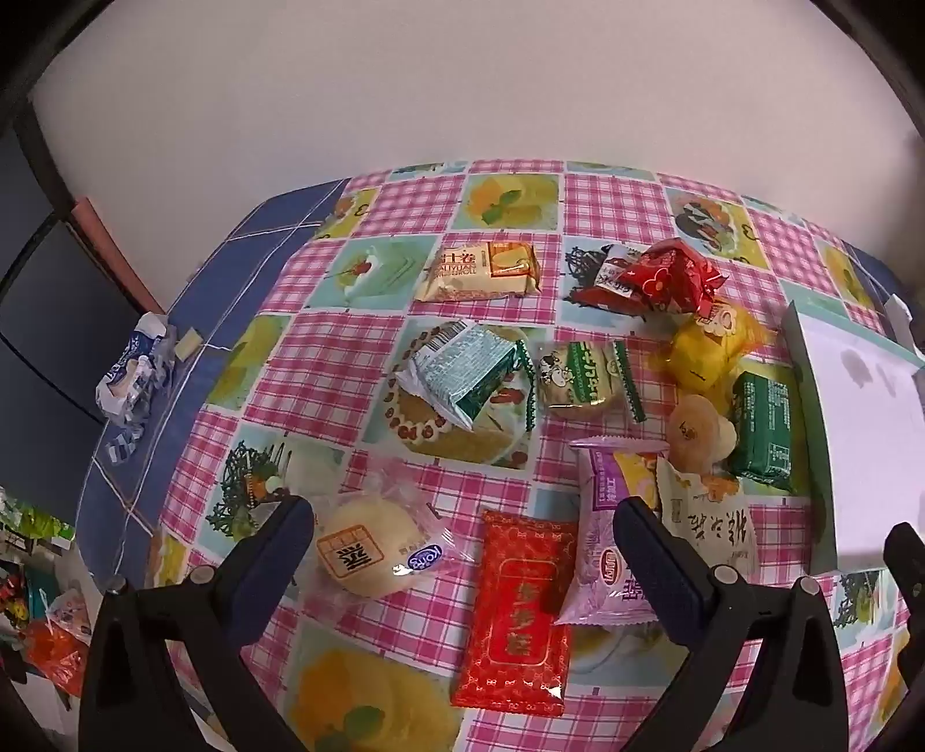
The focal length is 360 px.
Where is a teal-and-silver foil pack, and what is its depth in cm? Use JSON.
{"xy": [463, 371], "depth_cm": 22.4}
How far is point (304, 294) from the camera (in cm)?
34.5
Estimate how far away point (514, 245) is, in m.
0.270
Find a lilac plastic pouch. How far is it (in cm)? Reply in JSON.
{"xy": [602, 538], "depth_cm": 15.1}
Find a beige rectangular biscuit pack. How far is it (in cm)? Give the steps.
Position in the image: (486, 272)
Opposite edges: (426, 275), (540, 266)
Apparent size = √((540 - 426)² + (275 - 266)²) = 114 px
True size ≈ 8.9 cm
Distance = focal length × true size / apparent size = 360 × 8.9 / 114 = 28.1 cm
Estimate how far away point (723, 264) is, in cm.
26.9
